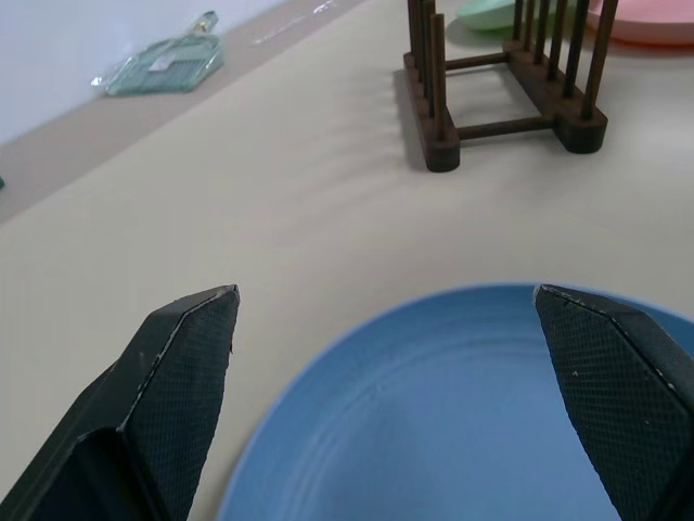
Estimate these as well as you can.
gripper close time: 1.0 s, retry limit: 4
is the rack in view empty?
yes, nothing in it
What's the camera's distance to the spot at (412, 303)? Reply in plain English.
7.1 in, roughly.
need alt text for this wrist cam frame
A robot gripper hovers over a blue plate on a pale table, with a dark wooden rack and other items behind it.
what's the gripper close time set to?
1.0 s
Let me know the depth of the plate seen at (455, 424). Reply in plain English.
I'd estimate 6.2 in.
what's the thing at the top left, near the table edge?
a clear plastic bag with something teal inside
